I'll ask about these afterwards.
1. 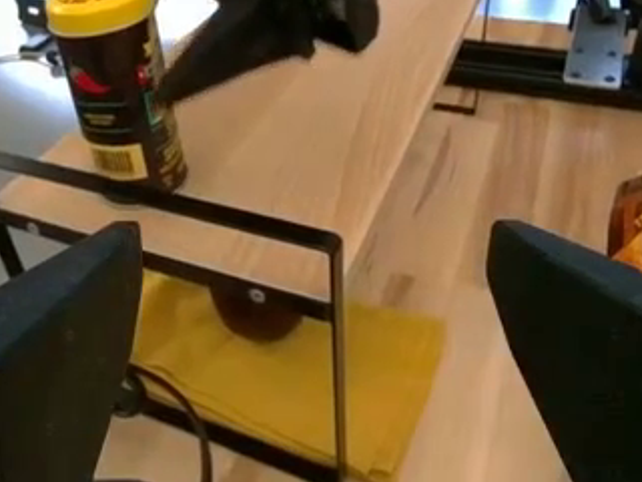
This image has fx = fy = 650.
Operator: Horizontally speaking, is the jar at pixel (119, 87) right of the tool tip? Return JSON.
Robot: {"value": false}
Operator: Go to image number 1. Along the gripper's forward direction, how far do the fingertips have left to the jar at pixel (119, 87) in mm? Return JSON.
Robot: {"value_mm": 178}
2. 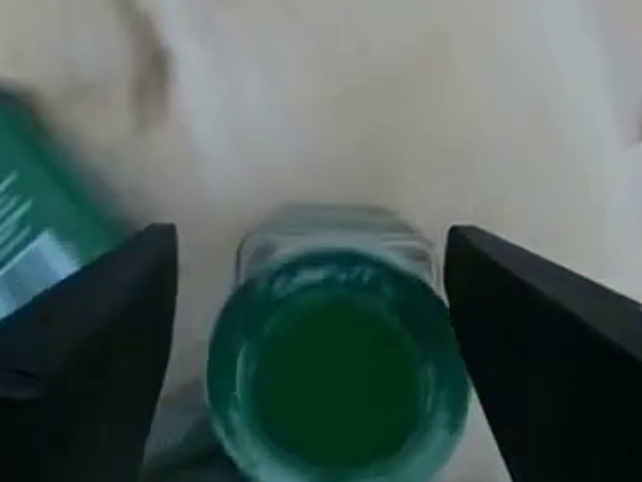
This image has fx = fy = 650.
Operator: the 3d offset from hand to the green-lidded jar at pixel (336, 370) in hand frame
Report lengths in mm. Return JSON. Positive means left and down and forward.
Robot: {"left_mm": -4, "down_mm": 12, "forward_mm": -13}
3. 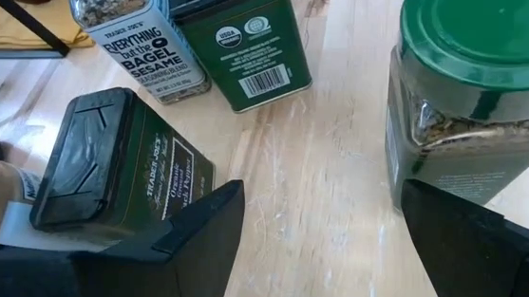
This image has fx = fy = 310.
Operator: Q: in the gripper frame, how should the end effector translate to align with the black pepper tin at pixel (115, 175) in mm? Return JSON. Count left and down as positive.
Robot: {"left_mm": 72, "down_mm": -7}
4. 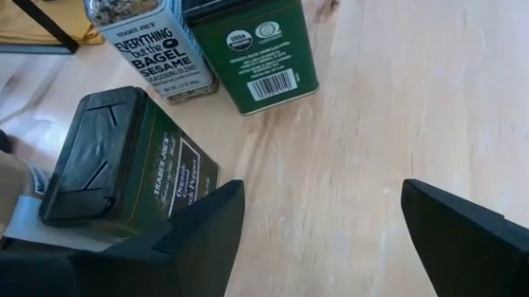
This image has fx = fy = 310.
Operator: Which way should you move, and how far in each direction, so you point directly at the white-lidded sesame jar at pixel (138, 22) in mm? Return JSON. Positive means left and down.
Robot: {"left_mm": 93, "down_mm": -61}
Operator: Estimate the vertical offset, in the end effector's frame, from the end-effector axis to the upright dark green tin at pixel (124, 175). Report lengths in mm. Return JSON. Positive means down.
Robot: {"down_mm": -7}
